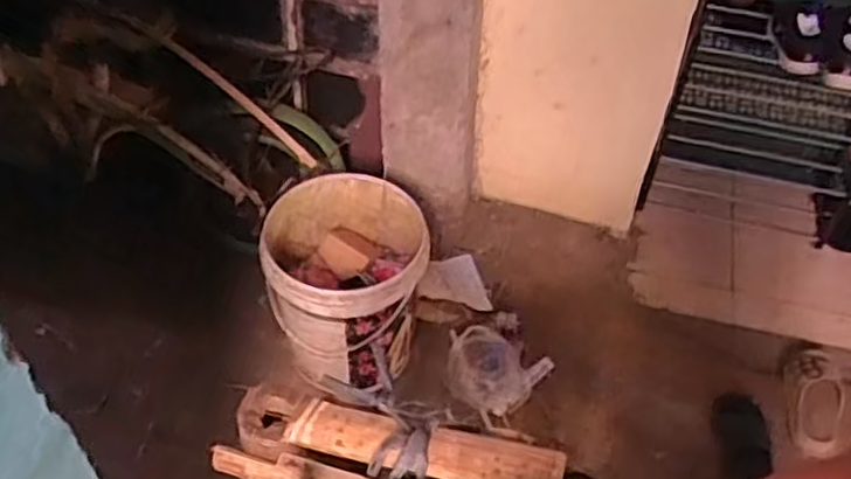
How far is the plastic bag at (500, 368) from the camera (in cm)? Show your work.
Edges: (449, 330), (543, 378)
True size ≈ 22.6 cm
Size in pixels = √((543 − 449)² + (378 − 330)²) = 106 px
Focal length ≈ 820 px
Distance = focal length × true size ÷ size in pixels = 820 × 22.6 ÷ 106 = 174.8 cm
